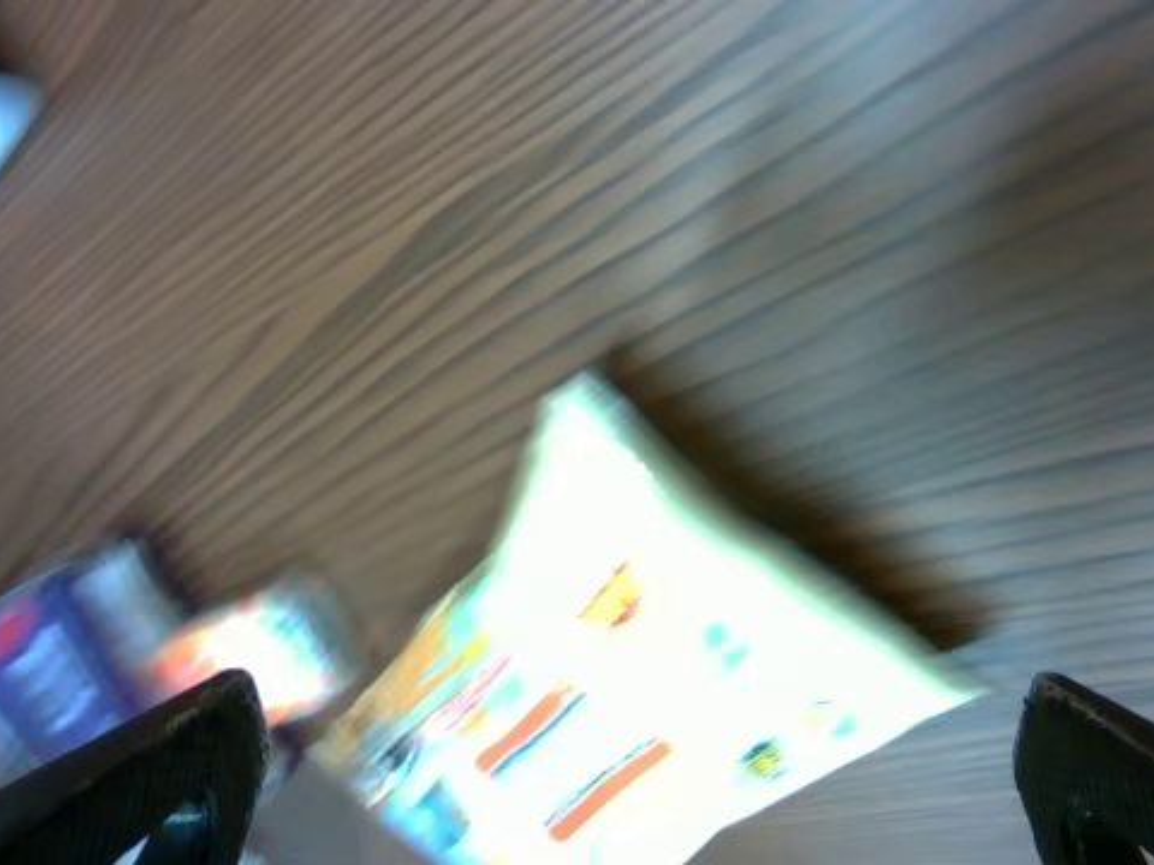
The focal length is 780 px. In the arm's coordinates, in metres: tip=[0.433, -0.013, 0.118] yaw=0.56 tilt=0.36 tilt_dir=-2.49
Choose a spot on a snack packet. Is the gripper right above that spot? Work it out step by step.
Snack packet: pixel (652, 671)
Where the gripper would land: (811, 363)
Offset right in the image ≈ -0.031 m
Offset up in the image ≈ -0.088 m
Image right, in the arm's axes = (cos(yaw), sin(yaw)) = (cos(0.56), sin(0.56)) = (0.847, 0.531)
Image up, in the arm's axes = (-sin(yaw), cos(yaw)) = (-0.531, 0.847)
Move = offset right · image right + offset up · image up = -0.031 · (0.847, 0.531) + (-0.088) · (-0.531, 0.847) = (0.020, -0.091) m
New position = tip + move = (0.433, -0.013) + (0.020, -0.091) = (0.453, -0.104) m
Distance to move = √(0.020² + (-0.091)²) = 0.093 m
Lined up (within 0.02 m)? 0.093 ≥ 0.02, so no
